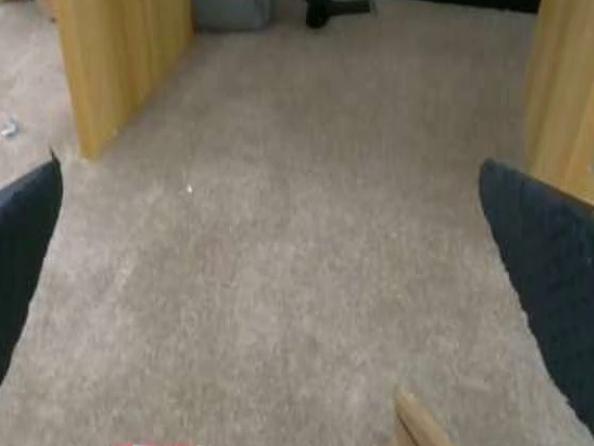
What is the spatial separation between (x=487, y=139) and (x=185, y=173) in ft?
1.595

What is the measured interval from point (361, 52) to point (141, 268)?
588 mm

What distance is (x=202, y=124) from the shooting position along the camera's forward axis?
0.882m

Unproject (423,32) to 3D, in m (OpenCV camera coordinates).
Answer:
(0.260, -0.301, 1.095)

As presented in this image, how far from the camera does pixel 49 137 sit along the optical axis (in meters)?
0.852

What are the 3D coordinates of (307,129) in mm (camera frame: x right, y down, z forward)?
(15, -120, 875)

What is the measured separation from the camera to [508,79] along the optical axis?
0.978 meters

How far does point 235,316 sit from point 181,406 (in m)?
0.111

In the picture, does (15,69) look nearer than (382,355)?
No

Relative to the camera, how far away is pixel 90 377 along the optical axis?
1.868ft

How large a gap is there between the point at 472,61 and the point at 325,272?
20.99 inches

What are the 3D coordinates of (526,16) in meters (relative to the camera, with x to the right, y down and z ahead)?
(0.486, -0.333, 1.140)

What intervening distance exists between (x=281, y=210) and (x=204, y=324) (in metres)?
0.189

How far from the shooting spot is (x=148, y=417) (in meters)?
0.543

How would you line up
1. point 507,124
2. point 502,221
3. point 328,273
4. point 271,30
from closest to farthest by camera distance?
point 502,221 < point 328,273 < point 507,124 < point 271,30

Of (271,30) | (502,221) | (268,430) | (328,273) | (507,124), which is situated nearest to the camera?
(502,221)

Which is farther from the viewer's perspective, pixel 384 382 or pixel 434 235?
pixel 434 235

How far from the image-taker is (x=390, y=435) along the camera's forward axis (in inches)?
21.47

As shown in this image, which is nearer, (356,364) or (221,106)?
(356,364)

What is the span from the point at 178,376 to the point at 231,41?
65.5 centimetres

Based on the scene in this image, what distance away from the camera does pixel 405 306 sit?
64.7 centimetres

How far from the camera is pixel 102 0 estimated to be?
30.09 inches

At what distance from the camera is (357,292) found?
65.9 cm
